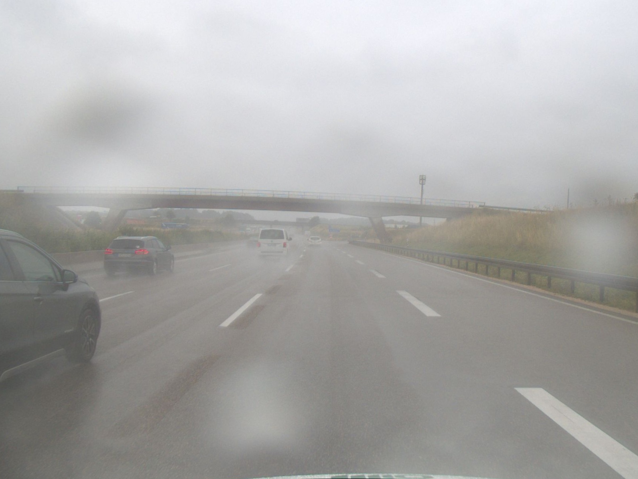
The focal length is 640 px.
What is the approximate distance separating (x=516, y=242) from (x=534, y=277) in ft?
54.8

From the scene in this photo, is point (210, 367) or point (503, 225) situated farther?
point (503, 225)

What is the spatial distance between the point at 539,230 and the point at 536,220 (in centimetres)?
532

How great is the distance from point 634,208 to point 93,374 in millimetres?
28283

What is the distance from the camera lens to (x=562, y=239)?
3132cm

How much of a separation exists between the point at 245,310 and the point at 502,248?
30.3 metres

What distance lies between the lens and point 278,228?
38929 millimetres

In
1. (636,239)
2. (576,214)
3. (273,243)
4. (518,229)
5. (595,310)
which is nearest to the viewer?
(595,310)

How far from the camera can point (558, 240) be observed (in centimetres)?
3281

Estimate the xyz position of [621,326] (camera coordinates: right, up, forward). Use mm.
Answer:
(5358, -1472, 11169)

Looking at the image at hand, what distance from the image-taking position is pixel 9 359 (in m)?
5.84

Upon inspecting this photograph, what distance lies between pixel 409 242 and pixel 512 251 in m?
14.5

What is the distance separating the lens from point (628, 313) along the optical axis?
44.3ft

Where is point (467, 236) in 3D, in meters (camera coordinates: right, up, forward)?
(12.60, 0.24, 54.23)

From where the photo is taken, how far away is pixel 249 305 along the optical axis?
14.5 metres

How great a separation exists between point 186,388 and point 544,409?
3507 mm

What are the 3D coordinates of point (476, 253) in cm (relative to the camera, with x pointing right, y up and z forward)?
(1113, -95, 4505)

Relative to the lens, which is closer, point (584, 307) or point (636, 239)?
point (584, 307)

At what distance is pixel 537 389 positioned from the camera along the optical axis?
256 inches

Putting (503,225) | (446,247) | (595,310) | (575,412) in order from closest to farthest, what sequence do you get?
(575,412) < (595,310) < (503,225) < (446,247)

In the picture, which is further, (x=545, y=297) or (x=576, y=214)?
(x=576, y=214)

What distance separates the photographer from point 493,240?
4442 centimetres

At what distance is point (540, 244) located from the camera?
34729 mm
